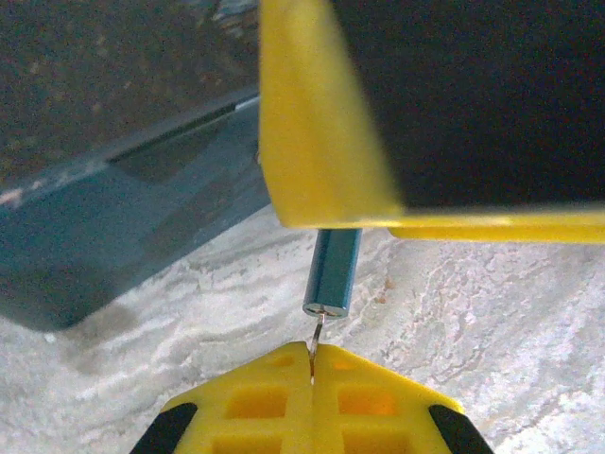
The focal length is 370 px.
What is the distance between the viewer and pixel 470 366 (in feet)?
0.471

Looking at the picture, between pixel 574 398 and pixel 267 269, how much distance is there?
138 millimetres

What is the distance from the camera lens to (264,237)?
0.141m

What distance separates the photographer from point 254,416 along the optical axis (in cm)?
7.4

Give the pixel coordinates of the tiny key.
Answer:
(318,333)

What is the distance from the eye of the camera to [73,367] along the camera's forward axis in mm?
106

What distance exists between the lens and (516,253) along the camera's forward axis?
0.574 feet

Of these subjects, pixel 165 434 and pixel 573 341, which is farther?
pixel 573 341

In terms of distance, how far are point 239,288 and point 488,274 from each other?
11.1 centimetres

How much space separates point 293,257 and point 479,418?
91 mm

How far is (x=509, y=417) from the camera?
0.458ft

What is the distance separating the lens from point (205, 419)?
60 millimetres

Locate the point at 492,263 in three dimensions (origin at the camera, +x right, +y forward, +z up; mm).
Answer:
(88, 168, -17)

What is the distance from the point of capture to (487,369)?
145 millimetres

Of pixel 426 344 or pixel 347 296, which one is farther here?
pixel 426 344

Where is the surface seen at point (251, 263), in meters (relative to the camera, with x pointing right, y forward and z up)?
(-0.018, 0.135, -0.013)

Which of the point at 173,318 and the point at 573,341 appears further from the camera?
the point at 573,341
